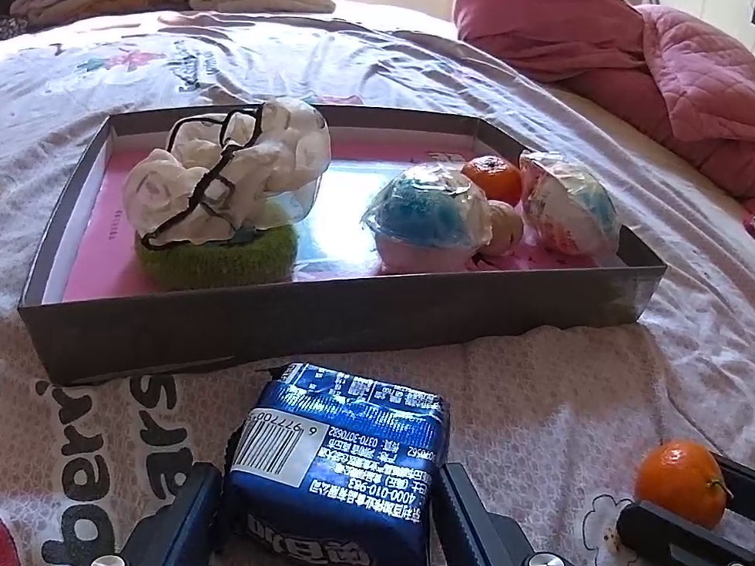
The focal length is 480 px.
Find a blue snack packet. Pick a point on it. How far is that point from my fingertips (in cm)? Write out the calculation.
Where the fingertips would meet: at (331, 474), depth ≈ 13.1 cm
Blue snack packet: at (340, 477), depth ≈ 10.7 cm
Forward = object depth - fingertip depth = 10.7 - 13.1 = -2.4 cm
Right of the fingertips ≈ 0.2 cm
Down from the fingertips ≈ -0.5 cm
Total distance = sqrt(forward^2 + right^2 + down^2) = sqrt((-2.4)^2 + 0.2^2 + (-0.5)^2) = 2.5 cm
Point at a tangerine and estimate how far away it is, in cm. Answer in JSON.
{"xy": [494, 179], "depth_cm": 26.1}
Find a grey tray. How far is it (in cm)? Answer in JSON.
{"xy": [156, 327], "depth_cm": 15.2}
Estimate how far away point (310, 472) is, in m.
0.108
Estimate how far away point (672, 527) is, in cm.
11.6
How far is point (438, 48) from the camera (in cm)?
67.3
